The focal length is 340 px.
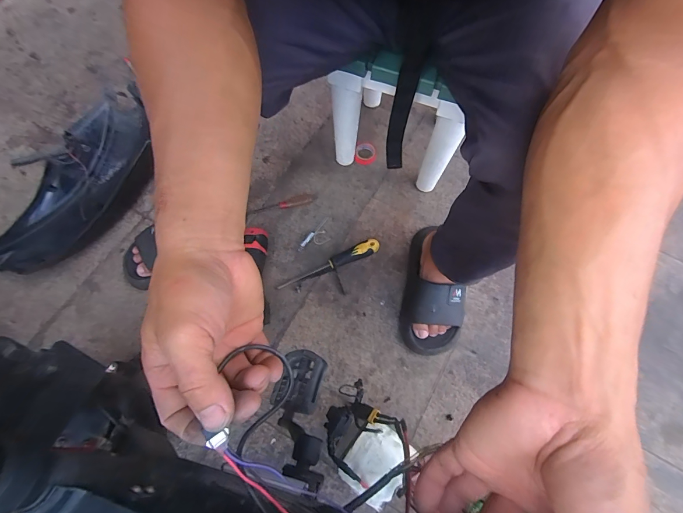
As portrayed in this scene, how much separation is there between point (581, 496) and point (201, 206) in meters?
0.26

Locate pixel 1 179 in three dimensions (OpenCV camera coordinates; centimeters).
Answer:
(-75.5, -17.0, 74.9)

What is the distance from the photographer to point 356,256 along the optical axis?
2.286 feet

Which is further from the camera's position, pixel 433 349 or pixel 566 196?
pixel 433 349

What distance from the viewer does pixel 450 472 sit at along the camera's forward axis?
222 mm

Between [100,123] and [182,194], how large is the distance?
0.76 m

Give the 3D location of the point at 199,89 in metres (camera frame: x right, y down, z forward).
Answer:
(-0.097, -0.114, 0.230)

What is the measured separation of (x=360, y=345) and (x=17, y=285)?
683mm

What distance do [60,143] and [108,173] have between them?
0.456 feet

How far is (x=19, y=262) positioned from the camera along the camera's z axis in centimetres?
67.4

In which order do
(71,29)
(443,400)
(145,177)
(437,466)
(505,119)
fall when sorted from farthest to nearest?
1. (71,29)
2. (145,177)
3. (443,400)
4. (505,119)
5. (437,466)

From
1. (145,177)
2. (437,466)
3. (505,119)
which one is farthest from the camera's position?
(145,177)

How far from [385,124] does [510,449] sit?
0.77 meters

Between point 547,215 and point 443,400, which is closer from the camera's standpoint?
point 547,215

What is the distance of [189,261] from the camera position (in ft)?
0.67

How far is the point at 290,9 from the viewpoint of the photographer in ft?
1.17

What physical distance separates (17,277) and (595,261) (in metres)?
0.91

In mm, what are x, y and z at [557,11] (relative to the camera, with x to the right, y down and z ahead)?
(198, -224, 309)

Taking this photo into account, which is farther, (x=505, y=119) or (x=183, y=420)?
(x=505, y=119)

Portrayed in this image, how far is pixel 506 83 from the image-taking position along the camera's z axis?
0.32 m

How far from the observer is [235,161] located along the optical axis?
0.25m

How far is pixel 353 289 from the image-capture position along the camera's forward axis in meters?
0.69

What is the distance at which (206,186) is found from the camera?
22.5 cm
